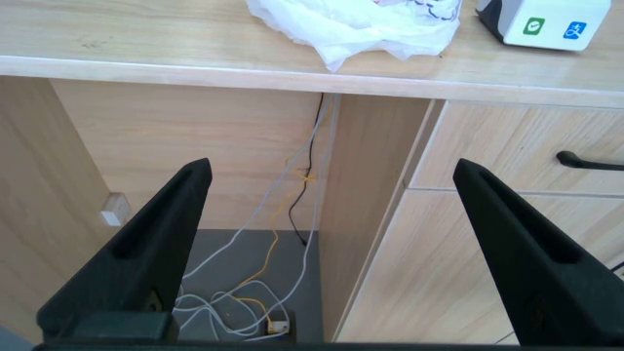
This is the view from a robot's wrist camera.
the surface at [117, 161] depth beyond the surface at [491, 192] ... 34.8 inches.
the surface at [474, 147] depth estimate ... 14.5 inches.
nearer of the surface at [508, 284] and the surface at [374, 273] ... The surface at [508, 284].
measured depth of the surface at [221, 114] ... 34.4 inches.
viewer distance to the surface at [279, 226] ... 49.2 inches.
